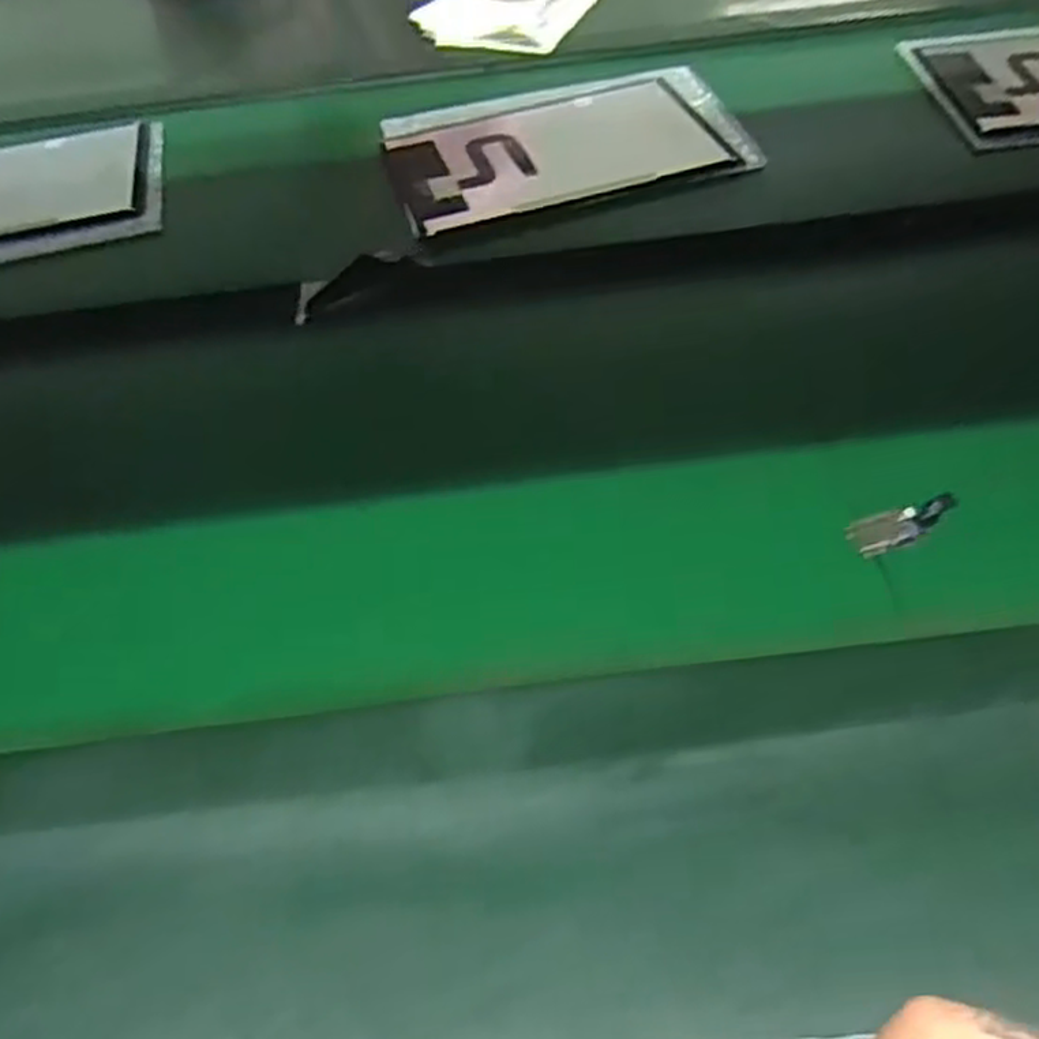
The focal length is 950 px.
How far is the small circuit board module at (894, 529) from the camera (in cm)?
48.4
